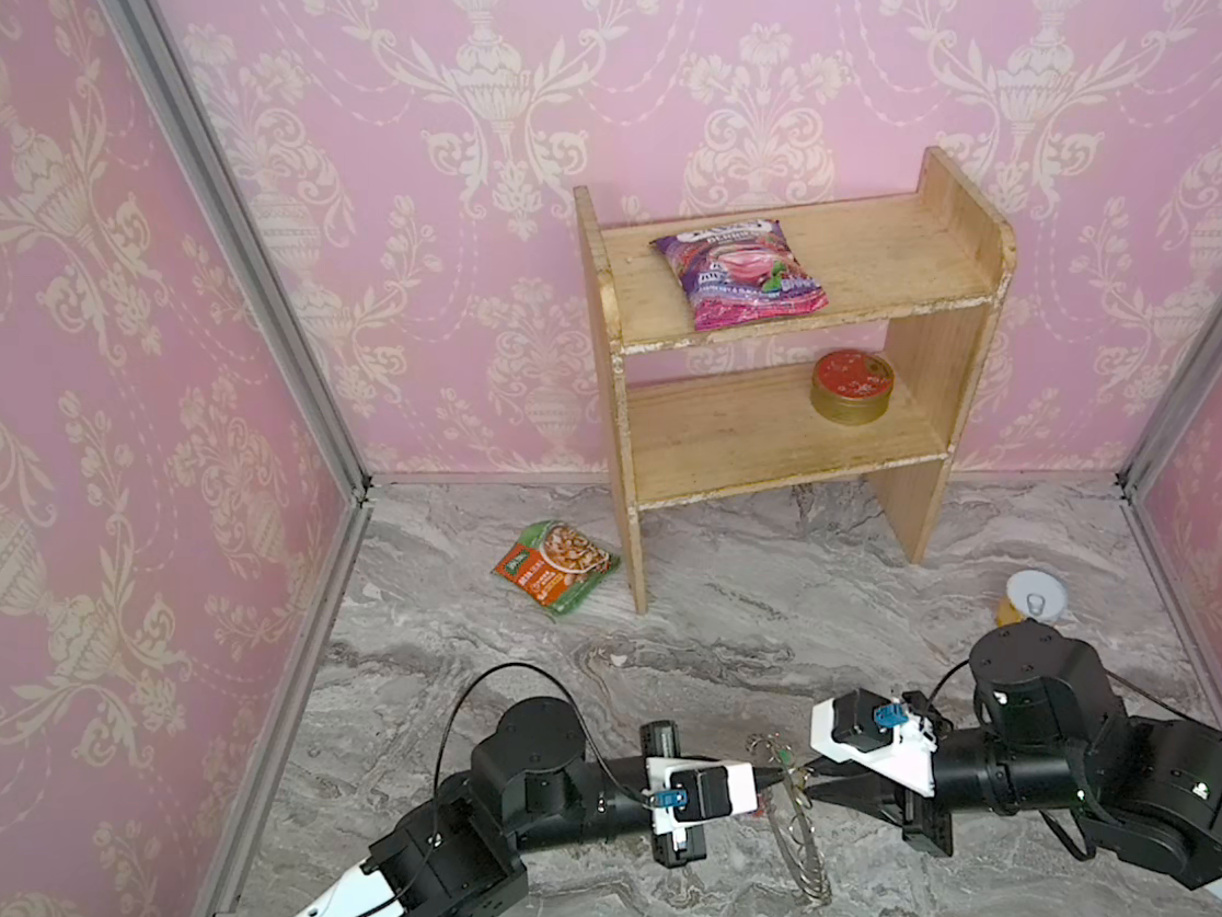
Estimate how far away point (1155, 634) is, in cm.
105.5
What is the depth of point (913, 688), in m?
1.005
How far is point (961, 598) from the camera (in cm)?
109.7
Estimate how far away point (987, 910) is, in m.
0.835
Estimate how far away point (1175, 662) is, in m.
1.028
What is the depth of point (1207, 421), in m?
1.117
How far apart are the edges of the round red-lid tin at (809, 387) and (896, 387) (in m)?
0.105
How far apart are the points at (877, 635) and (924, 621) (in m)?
0.068
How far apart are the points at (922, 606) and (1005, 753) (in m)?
0.565
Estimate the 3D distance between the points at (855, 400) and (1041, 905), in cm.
58.9
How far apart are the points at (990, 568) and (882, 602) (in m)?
0.172
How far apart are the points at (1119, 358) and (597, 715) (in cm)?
84.7
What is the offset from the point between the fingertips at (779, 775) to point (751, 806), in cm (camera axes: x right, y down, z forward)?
-2.7, -0.9, -10.7
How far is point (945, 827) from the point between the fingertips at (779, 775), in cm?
12.6
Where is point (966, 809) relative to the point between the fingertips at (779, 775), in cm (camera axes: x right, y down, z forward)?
11.8, 0.1, -8.1
